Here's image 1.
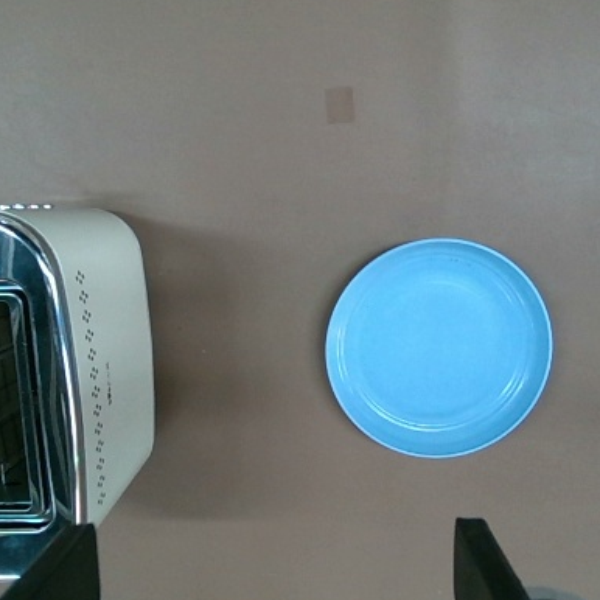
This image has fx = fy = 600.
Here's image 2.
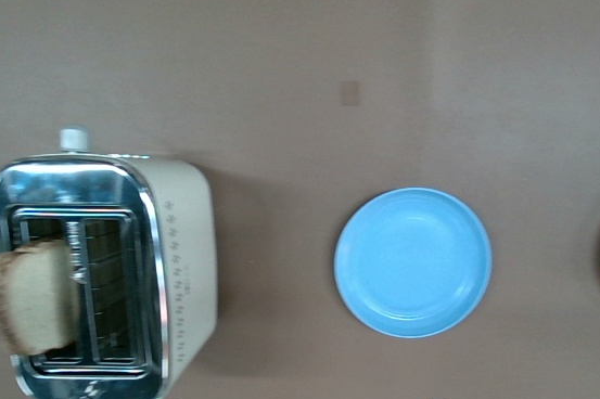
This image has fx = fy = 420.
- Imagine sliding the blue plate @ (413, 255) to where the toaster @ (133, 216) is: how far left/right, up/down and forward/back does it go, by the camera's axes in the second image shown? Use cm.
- left 28.2 centimetres / up 3.5 centimetres / back 18.3 centimetres
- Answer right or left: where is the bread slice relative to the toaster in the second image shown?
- left
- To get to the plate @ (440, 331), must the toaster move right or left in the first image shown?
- right
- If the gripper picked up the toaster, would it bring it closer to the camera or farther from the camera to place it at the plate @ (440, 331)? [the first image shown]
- farther
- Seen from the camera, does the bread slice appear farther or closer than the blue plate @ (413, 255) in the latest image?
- closer
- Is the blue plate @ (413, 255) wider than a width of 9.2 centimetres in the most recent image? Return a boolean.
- true
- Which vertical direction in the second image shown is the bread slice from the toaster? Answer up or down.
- down
